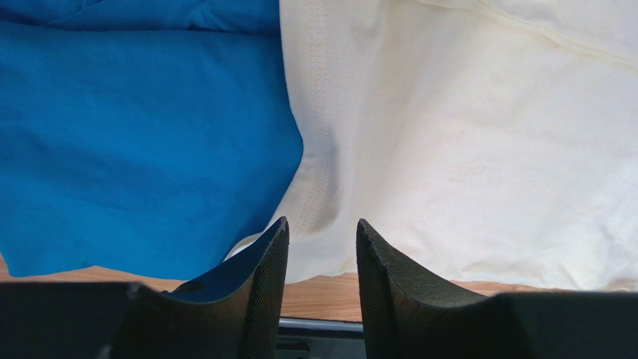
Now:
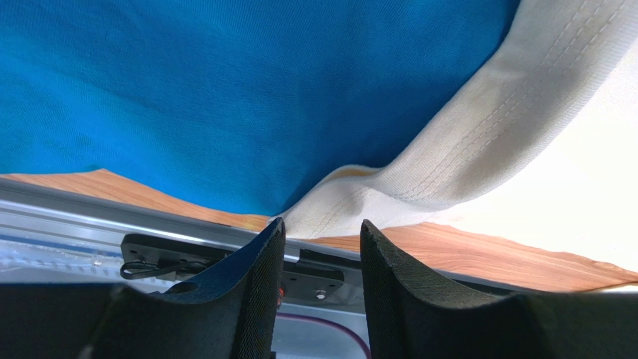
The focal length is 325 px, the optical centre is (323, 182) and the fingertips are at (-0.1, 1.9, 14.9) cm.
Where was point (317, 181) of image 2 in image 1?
[235, 245]
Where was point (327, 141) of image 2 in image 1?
[233, 216]
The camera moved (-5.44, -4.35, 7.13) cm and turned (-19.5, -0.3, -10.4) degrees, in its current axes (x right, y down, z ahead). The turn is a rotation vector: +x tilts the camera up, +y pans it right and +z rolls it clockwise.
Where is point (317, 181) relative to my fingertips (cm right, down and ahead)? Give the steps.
Match in image 1: (235, 245)
Lens distortion: small
Corrected for the turn = (235, 245) rotated by (19.5, 0.3, 10.4) degrees = (237, 117)
Disparity in x = 237 - 317 = -80 px
Pixels from centre = 237 - 323 = -86 px
Depth = (focal length × move right - pixels from centre × move ahead) / disparity = (325 × (-5.44) - (-86) × 7.13) / (-80) = (-1768 - (-613.18)) / (-80) = -1154.82 / (-80) = 14.4 cm
Right of the camera = (x - centre x) × depth / focal length = (317 - 323) × 14.4 / 325 = -0.3 cm
Down from the camera = (y - centre y) × depth / focal length = (181 - 182) × 14.4 / 325 = 0.0 cm
Offset = (right, down, depth) - fingertips = (-0.3, 0.0, 14.4) - (-0.1, 1.9, 14.9) = (-0.2, -1.9, -0.5) cm
Between the fingers? maybe
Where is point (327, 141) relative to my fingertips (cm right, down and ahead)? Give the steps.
Match in image 1: (233, 216)
Lens distortion: small
Corrected for the turn = (233, 216) rotated by (19.5, 0.3, 10.4) degrees = (238, 87)
Disparity in x = 238 - 327 = -89 px
Pixels from centre = 238 - 323 = -85 px
Depth = (focal length × move right - pixels from centre × move ahead) / disparity = (325 × (-5.44) - (-85) × 7.13) / (-89) = (-1768 - (-606.05)) / (-89) = -1161.95 / (-89) = 13.1 cm
Right of the camera = (x - centre x) × depth / focal length = (327 - 323) × 13.1 / 325 = 0.2 cm
Down from the camera = (y - centre y) × depth / focal length = (141 - 182) × 13.1 / 325 = -1.7 cm
Offset = (right, down, depth) - fingertips = (0.2, -1.7, 13.1) - (-0.1, 1.9, 14.9) = (0.3, -3.6, -1.8) cm
Between the fingers? no
